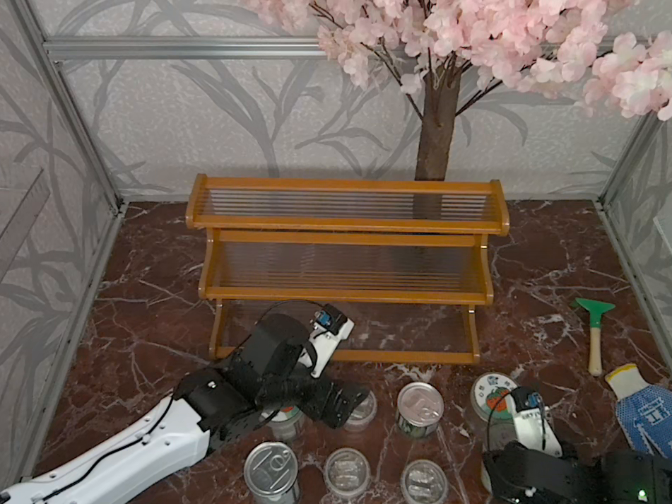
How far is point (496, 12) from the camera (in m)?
0.534
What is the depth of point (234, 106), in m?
1.080
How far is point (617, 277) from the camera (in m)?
1.095
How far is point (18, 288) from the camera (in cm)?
93.4
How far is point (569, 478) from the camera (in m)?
0.549
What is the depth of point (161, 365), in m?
0.967
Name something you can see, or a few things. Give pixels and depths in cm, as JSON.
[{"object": "green silver-top tin can", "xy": [420, 404], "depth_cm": 85.4}, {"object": "tall jar strawberry lid", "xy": [291, 424], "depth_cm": 82.4}, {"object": "green white tin can", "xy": [272, 470], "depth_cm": 73.5}, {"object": "orange wooden three-tier shelf", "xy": [405, 261], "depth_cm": 113.0}, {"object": "green scraper wooden handle", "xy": [597, 310], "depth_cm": 99.9}]
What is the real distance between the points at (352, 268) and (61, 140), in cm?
65.7
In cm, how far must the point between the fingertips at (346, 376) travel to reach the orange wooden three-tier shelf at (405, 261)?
39.9
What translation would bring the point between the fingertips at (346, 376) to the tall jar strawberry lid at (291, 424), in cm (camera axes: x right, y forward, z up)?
-8.7, 3.4, -8.5
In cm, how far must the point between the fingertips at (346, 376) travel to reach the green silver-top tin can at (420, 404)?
15.1
